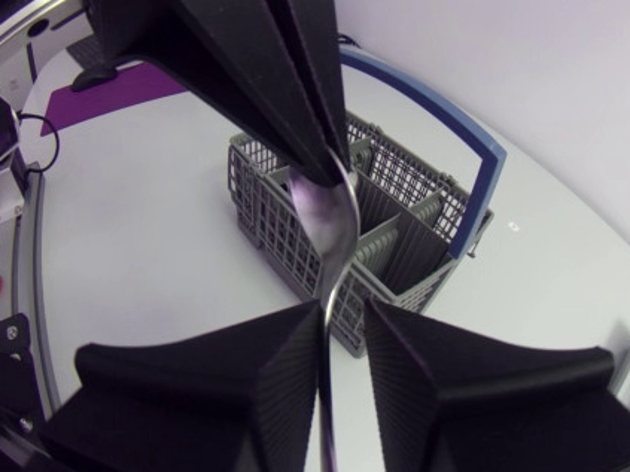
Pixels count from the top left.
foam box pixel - not in the image
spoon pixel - (329, 218)
